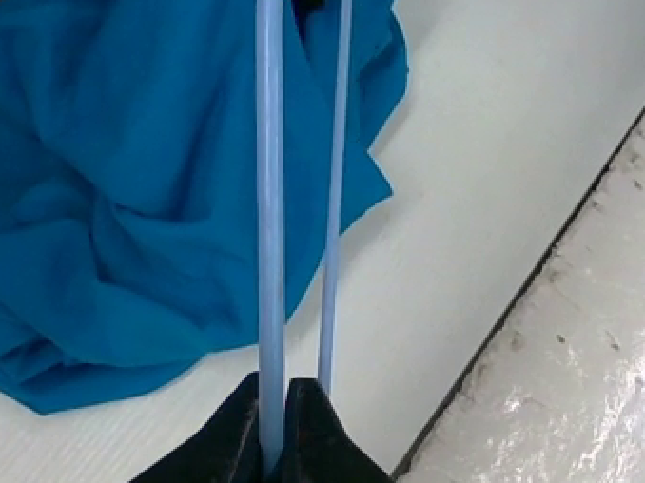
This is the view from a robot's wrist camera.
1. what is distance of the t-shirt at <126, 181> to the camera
~0.328 meters
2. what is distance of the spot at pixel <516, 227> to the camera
~0.439 meters
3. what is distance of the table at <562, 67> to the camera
~0.464 meters
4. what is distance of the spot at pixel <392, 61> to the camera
~0.396 meters
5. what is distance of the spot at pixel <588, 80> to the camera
~0.467 meters
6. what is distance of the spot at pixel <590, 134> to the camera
~0.461 meters
